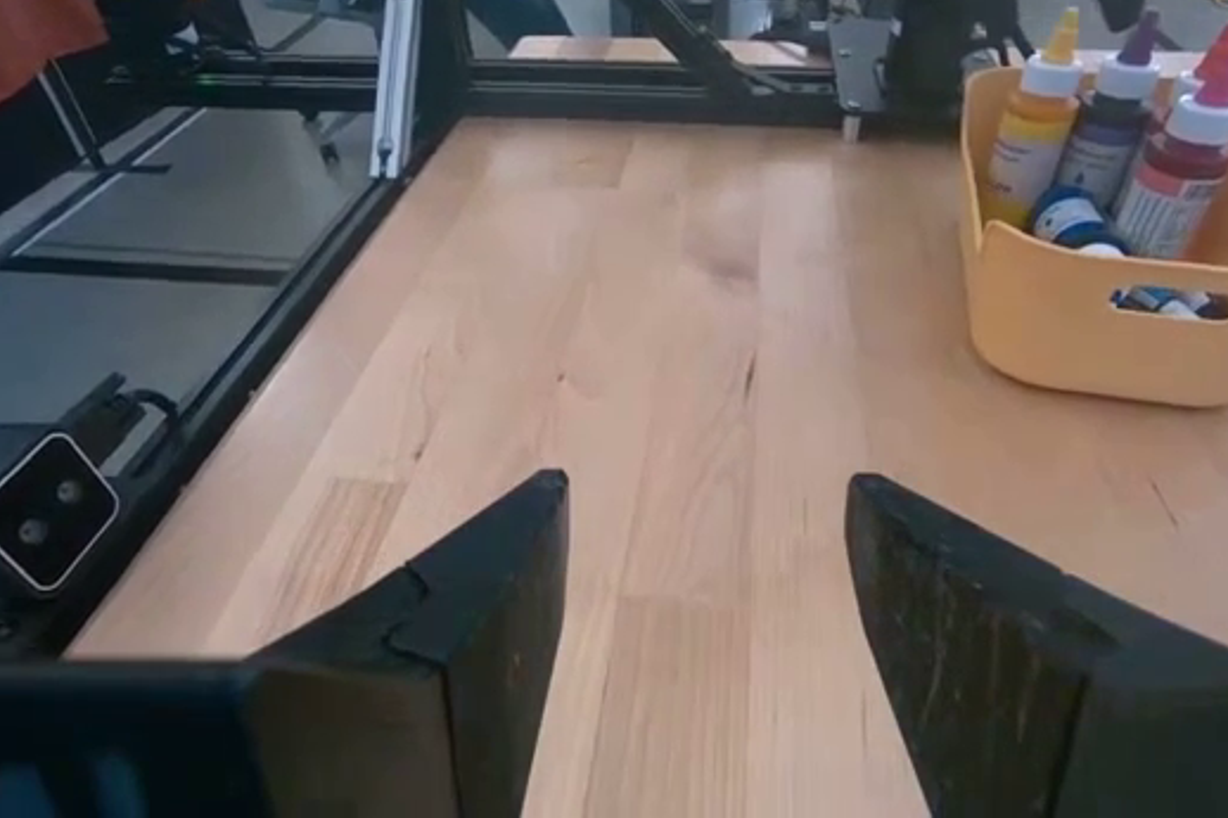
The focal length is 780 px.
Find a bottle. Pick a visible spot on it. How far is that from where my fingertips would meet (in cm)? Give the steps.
Where the fingertips would meet: pixel (715, 522), depth ≈ 10.9 cm
Bottle: pixel (1039, 105), depth ≈ 37.4 cm
Ahead = object depth - fingertip depth = 37.4 - 10.9 = 26.5 cm
Right of the fingertips ≈ 18.4 cm
Down from the fingertips ≈ -15.8 cm
Distance = √(ahead² + right² + down²) = √(26.5² + 18.4² + (-15.8)²) = 35.9 cm
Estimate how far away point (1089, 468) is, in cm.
31.2
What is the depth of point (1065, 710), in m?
0.06
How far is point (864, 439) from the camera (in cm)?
32.7
